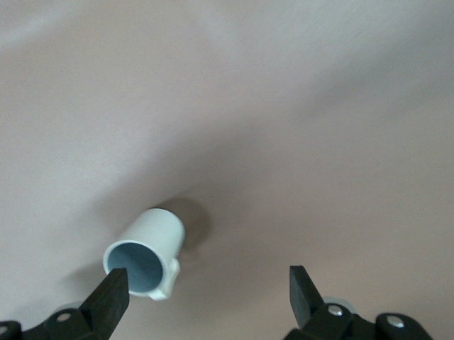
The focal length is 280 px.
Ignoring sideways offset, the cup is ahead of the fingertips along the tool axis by sixteen centimetres.
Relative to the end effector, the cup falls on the left.
